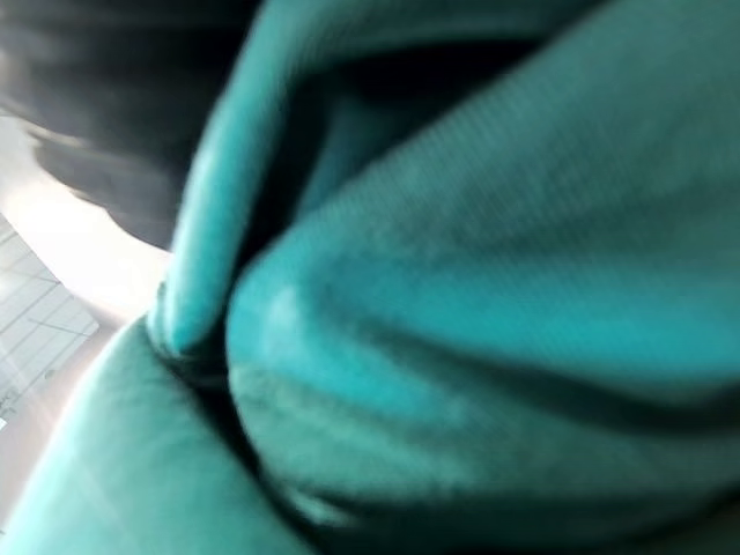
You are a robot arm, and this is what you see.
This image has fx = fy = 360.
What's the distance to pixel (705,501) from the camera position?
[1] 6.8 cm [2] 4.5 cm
[1] 6.8 cm
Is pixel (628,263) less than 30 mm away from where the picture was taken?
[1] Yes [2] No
[2] No
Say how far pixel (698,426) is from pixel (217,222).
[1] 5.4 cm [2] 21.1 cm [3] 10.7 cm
[3] 10.7 cm
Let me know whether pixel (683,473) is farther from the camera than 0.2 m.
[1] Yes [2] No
[2] No
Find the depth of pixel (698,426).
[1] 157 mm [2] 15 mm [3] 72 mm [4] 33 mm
[3] 72 mm
